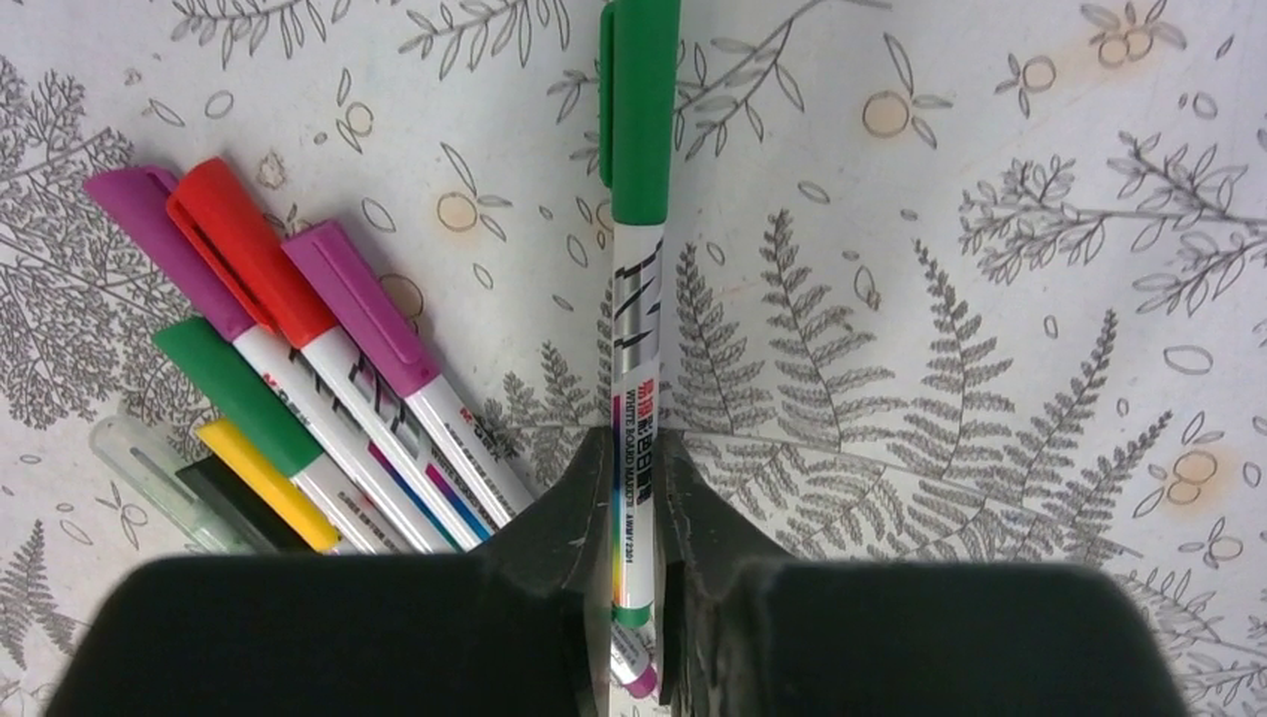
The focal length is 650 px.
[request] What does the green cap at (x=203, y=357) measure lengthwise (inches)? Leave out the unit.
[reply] 1.6
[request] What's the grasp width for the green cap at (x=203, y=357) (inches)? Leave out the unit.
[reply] 0.4
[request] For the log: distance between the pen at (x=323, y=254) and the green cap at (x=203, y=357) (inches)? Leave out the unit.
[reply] 1.5
